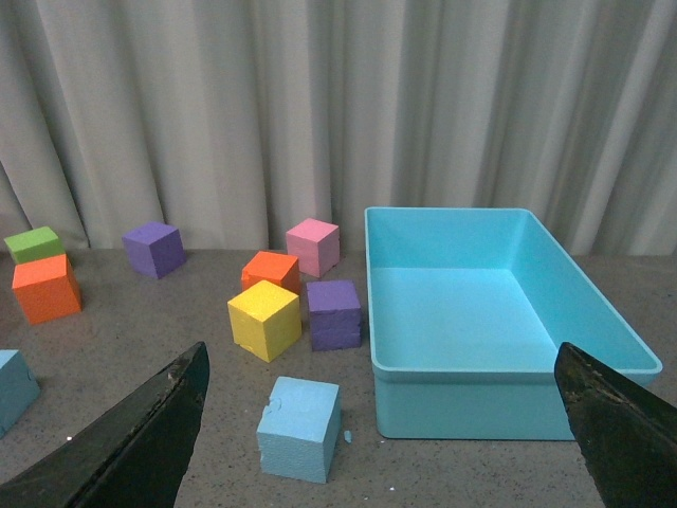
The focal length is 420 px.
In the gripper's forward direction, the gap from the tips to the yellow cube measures 30.2 centimeters.
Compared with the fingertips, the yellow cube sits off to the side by 9.2 centimeters left.
